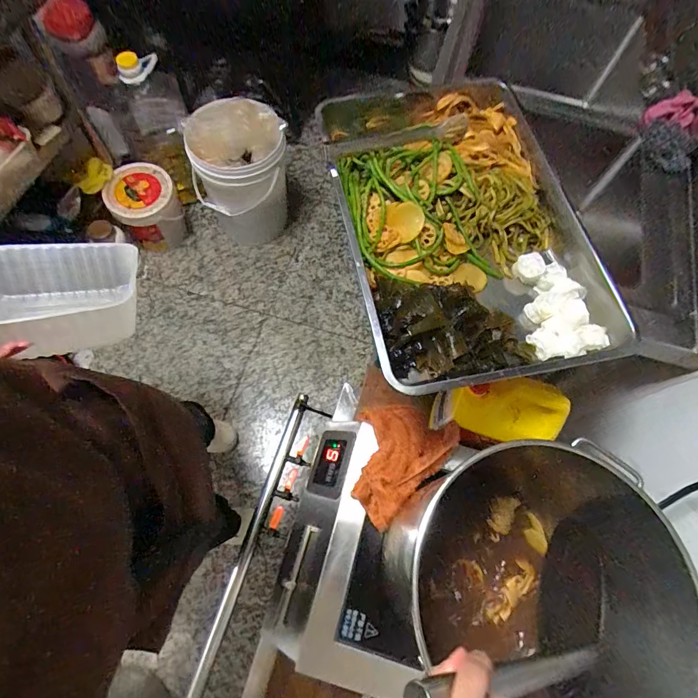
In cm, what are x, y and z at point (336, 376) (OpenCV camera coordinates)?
(-4.6, 10.2, 140.8)

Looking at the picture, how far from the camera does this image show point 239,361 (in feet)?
4.699

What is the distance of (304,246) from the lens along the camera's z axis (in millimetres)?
1650

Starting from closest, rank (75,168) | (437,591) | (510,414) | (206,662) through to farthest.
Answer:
(437,591) < (510,414) < (206,662) < (75,168)

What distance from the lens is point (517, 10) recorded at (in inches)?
40.56

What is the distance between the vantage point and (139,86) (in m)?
1.426

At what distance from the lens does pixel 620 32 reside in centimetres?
114.3

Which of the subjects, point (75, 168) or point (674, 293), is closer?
point (674, 293)

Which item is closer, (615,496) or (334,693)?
(615,496)

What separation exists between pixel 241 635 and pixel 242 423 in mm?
618

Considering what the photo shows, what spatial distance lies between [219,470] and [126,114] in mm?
1503

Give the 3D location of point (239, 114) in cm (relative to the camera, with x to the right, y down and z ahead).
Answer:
(-37.0, -78.7, 132.2)

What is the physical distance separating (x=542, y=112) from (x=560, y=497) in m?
0.943

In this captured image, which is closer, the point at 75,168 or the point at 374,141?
the point at 374,141

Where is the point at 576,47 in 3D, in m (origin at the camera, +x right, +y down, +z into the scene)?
(0.660, -0.875, 1.163)

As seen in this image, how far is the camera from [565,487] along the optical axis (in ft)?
2.058

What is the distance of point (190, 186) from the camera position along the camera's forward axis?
1.584 m

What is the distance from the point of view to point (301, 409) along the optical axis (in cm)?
106.4

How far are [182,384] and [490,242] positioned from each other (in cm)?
112.9

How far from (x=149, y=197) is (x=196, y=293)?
37.1 centimetres

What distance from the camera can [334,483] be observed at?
72.9 cm

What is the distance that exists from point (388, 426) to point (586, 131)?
0.974 m

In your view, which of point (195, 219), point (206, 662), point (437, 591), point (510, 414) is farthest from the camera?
point (195, 219)
